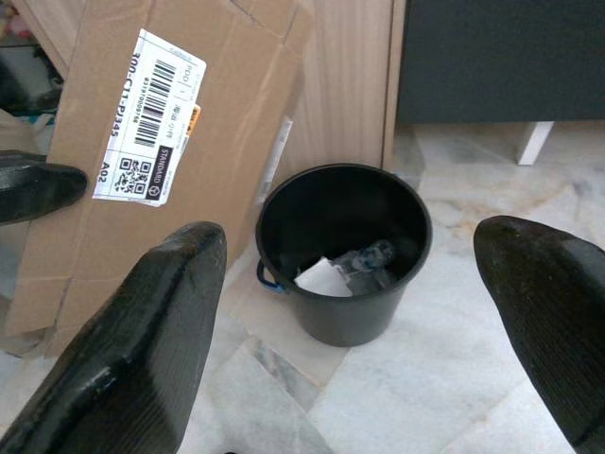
closer one (the point at [368, 275], the point at [75, 258]): The point at [75, 258]
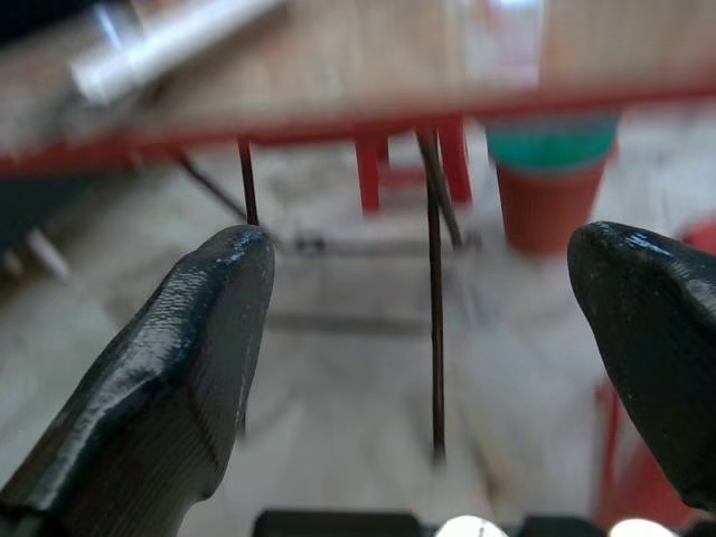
closer one (the point at [666, 303], the point at [432, 96]): The point at [666, 303]
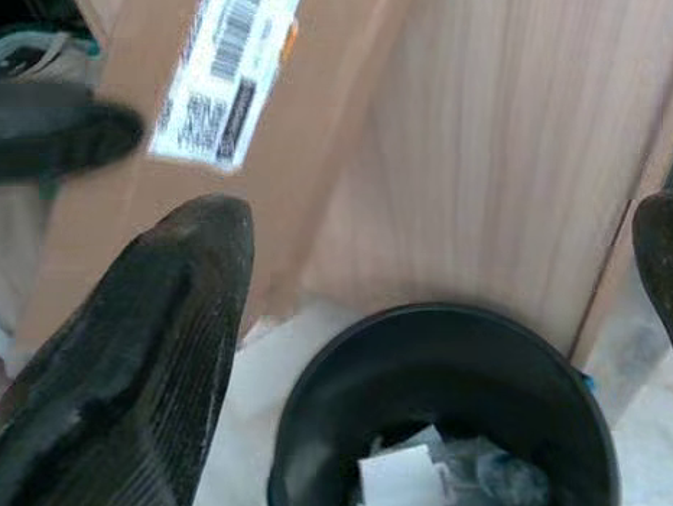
closer one (the point at [637, 104], the point at [626, 356]): The point at [637, 104]
